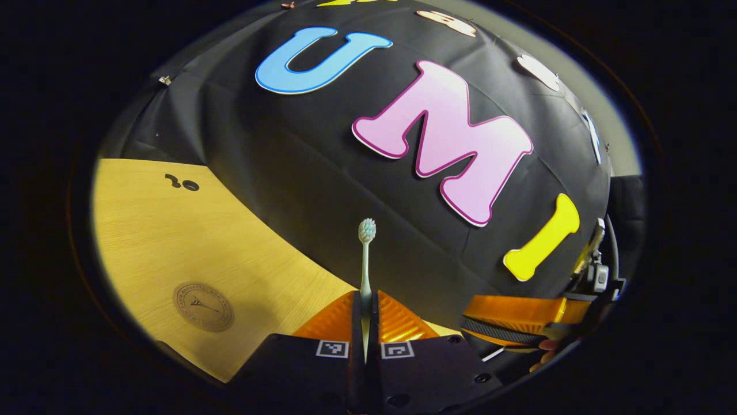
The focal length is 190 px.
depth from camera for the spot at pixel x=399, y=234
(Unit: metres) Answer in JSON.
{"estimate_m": 0.378}
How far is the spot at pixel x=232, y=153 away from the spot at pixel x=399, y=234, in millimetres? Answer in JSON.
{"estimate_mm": 505}
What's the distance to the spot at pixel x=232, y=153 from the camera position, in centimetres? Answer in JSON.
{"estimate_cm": 39.2}
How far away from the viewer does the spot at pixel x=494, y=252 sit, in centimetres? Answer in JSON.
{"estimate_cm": 36.0}
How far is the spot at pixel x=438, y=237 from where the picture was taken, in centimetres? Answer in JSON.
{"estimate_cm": 36.6}
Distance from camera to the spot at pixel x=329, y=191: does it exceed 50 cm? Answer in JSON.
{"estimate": false}
